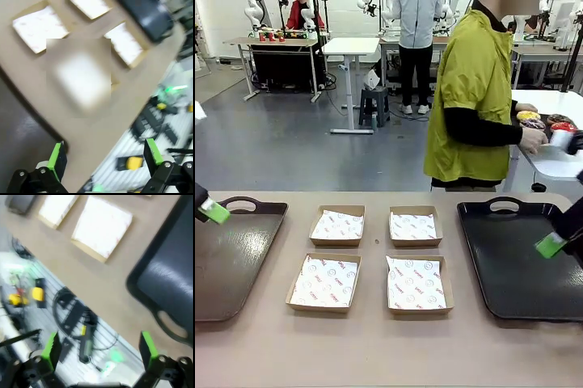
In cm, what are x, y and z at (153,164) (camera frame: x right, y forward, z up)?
(4.4, 9.9, -5.3)

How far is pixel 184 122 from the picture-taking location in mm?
806

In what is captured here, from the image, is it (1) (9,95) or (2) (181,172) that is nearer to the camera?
(2) (181,172)

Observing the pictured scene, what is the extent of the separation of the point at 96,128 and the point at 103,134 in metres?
0.029

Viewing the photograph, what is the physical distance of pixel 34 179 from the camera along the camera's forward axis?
3.27 inches

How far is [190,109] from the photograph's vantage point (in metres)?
0.822

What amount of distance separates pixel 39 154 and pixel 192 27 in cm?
227.2

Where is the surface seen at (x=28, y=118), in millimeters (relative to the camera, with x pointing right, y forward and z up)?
(-165, 325, -53)

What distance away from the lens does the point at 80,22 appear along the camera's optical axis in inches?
16.65

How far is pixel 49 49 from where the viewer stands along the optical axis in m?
0.373

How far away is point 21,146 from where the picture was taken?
305mm

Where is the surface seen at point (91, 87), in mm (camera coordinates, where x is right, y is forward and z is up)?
(-15, 408, 25)

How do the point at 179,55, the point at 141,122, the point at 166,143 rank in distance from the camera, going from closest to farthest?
the point at 141,122 < the point at 166,143 < the point at 179,55

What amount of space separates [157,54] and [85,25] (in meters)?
0.313

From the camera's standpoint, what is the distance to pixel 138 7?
21.17 inches

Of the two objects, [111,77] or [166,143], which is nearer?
[111,77]

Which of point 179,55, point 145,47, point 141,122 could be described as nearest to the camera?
point 145,47

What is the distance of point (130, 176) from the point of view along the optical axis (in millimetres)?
572

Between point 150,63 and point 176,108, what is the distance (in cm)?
36.4

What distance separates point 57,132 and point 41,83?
0.129m

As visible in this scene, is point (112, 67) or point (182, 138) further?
point (182, 138)

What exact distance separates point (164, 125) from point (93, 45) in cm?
55.8

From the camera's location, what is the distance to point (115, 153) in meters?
0.571
